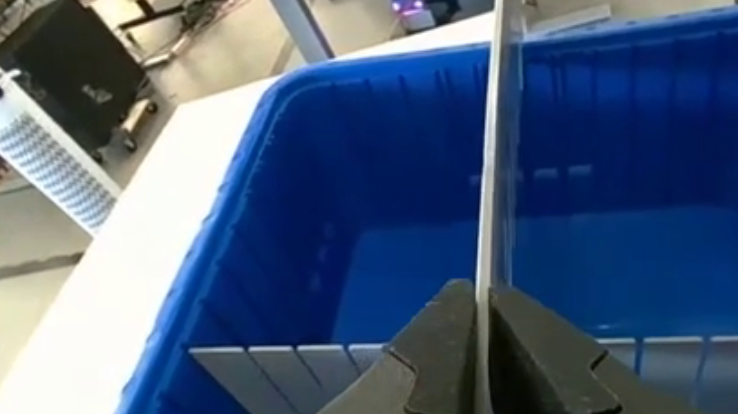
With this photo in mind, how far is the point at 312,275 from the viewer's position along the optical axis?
52.1 cm

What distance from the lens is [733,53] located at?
1.337 ft

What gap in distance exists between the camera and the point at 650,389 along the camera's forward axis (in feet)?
0.204

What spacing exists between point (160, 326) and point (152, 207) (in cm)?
64.2

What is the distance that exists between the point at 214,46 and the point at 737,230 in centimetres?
377.1

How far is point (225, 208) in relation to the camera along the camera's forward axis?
0.426 m

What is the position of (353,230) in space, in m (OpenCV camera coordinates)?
(-0.014, 0.024, 0.611)

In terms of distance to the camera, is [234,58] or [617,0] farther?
[234,58]

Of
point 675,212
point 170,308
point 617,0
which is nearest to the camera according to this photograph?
point 170,308

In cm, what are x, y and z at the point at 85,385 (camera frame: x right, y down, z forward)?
(-33.2, 21.2, 72.7)

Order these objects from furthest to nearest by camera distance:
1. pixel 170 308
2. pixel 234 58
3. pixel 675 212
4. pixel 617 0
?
pixel 234 58 → pixel 617 0 → pixel 675 212 → pixel 170 308

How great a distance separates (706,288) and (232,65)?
3339 millimetres

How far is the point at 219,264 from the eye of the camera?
1.309ft

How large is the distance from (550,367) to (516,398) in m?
0.015

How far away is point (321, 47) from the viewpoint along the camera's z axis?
239.2 centimetres

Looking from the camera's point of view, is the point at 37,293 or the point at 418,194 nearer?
the point at 418,194

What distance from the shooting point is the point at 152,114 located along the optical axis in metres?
3.471

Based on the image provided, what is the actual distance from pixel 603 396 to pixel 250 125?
465 mm

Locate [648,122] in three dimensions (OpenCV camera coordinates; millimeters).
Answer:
(233, -71, 466)

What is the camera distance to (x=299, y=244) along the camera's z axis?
20.00 inches

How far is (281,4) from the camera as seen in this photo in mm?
2298

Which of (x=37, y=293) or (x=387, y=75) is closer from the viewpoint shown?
(x=387, y=75)

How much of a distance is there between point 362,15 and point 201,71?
42.82 inches
